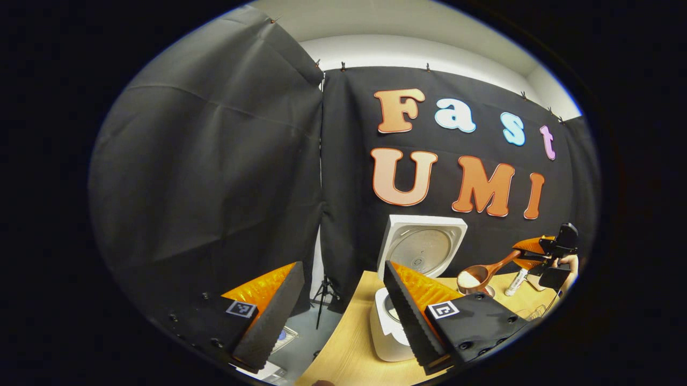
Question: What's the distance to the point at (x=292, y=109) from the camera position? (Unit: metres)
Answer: Roughly 0.659 metres from the viewpoint.

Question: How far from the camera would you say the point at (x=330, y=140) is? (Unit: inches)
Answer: About 37.5 inches from the camera.

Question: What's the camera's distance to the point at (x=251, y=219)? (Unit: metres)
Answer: It's roughly 0.499 metres from the lens.

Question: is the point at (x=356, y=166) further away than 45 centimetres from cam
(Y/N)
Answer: Y

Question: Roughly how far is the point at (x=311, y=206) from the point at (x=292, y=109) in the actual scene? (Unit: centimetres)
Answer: 55.8 centimetres

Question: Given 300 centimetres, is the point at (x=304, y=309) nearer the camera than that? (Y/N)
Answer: Y

